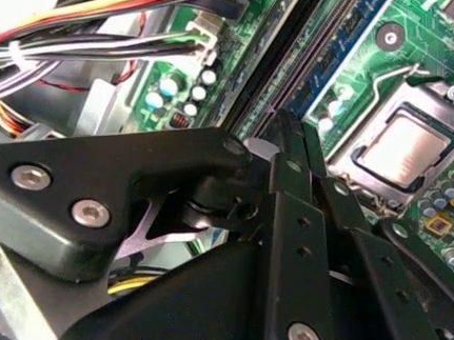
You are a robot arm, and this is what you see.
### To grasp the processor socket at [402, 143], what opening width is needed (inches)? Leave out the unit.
2.3

